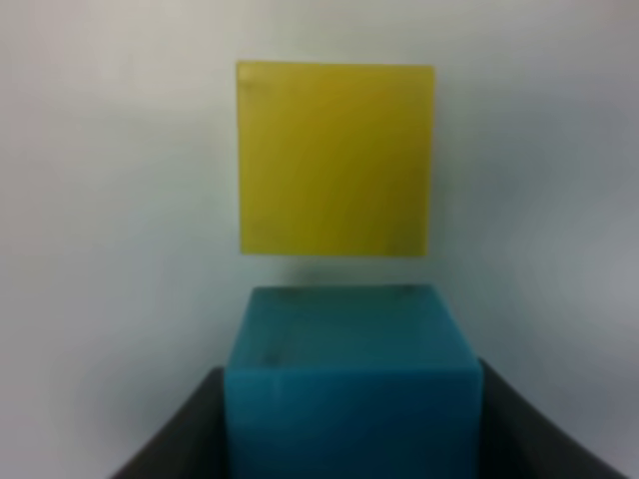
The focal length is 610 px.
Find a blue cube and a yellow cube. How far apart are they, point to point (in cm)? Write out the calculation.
Blue cube: at (349, 384), depth ≈ 10.8 cm
Yellow cube: at (334, 158), depth ≈ 12.5 cm
Offset across the image ≈ 4.3 cm
Depth offset = 12.5 - 10.8 = 1.7 cm
Total distance = sqrt(offset across the image^2 + depth offset^2) = sqrt(4.3^2 + 1.7^2) = 4.6 cm
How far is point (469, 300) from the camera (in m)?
0.174
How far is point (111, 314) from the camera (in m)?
0.165
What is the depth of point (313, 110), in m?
0.123
